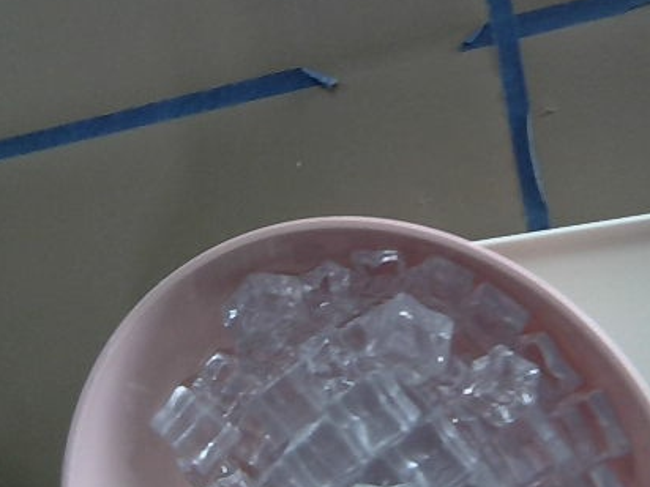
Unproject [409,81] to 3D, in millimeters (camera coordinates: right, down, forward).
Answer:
(36, -70, 311)

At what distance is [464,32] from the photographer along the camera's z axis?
0.303 m

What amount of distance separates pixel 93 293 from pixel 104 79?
10.4 centimetres

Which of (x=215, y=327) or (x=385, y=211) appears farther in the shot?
(x=385, y=211)

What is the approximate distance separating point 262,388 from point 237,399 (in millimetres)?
11

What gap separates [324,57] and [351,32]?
0.64 inches

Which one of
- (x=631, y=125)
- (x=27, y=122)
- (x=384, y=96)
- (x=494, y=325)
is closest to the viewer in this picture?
(x=494, y=325)

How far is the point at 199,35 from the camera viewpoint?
0.338m

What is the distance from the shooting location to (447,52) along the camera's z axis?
1.003 ft

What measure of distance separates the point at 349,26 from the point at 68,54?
0.462 feet

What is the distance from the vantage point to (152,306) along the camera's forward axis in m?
0.270

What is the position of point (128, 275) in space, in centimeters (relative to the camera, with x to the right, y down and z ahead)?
(-9.4, 1.5, 35.7)

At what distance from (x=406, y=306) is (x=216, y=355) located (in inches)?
2.96

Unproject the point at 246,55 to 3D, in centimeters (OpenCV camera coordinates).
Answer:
(-3.5, -8.6, 33.2)

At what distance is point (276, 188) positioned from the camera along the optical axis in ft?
1.088

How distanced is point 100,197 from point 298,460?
0.167 m

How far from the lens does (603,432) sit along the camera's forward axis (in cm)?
25.4

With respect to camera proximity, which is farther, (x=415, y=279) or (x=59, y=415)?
(x=59, y=415)

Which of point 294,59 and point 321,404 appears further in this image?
point 294,59

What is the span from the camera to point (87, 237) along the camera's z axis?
362 millimetres

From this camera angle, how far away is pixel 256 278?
0.899 ft

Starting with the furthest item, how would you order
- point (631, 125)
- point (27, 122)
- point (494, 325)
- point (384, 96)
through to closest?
point (27, 122) > point (384, 96) > point (631, 125) > point (494, 325)

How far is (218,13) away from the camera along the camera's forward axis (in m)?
0.335
